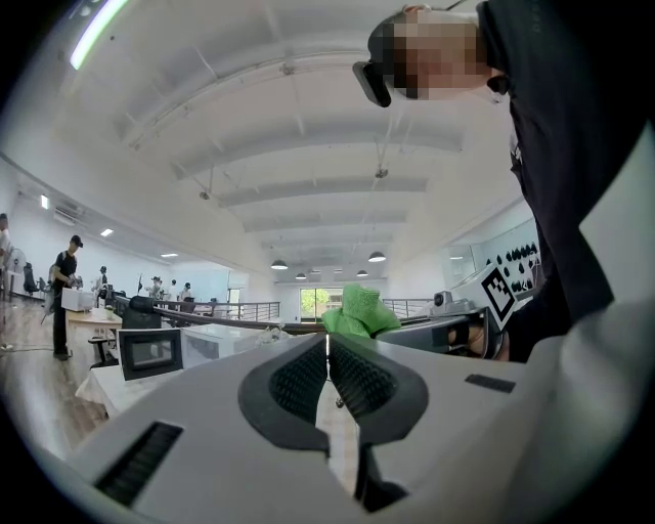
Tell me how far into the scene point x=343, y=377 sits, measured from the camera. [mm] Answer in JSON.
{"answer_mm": 87}
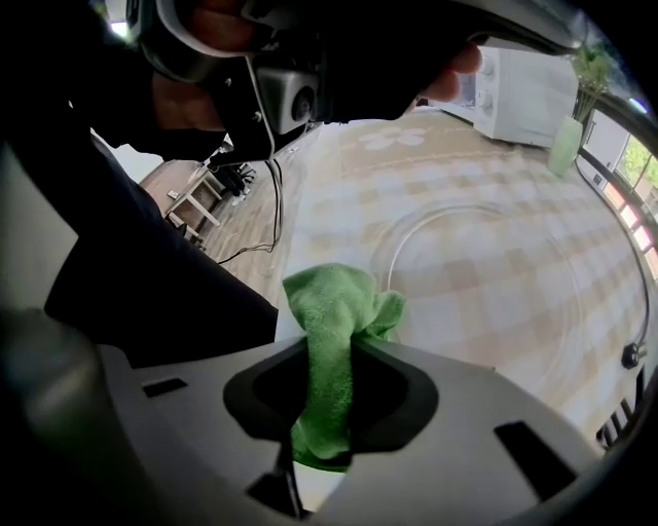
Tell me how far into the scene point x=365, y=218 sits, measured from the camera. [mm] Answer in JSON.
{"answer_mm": 199}
